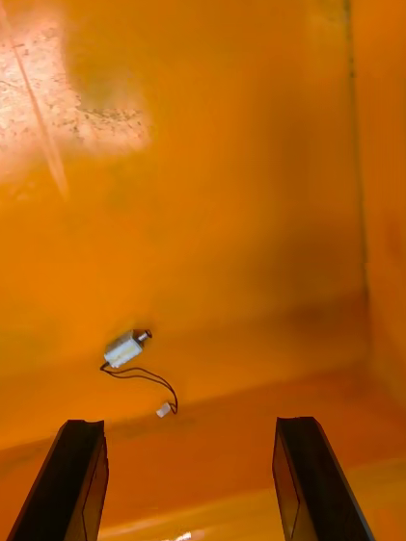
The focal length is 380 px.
### Which object lies further away from the lens, point column 387, row 394 or the yellow bin near column 215, row 148?
point column 387, row 394

### Does point column 97, row 186 fall at a range of less than 10 centimetres from the camera?
No.

### How far is it from the yellow bin near column 215, row 148 over to point column 148, row 498? [centimetres]
18.5

### Relative to the camera, is point column 387, row 148 farther off than point column 353, row 435?
No.

### what's the real distance point column 259, row 75 to point column 387, row 394
[centimetres]
19.1

### How far does point column 148, row 498 lie from the point of view of this shot? [centimetres]
20.2

### Checking: how far is point column 78, row 418 from my camera right now? [centimetres]
24.4

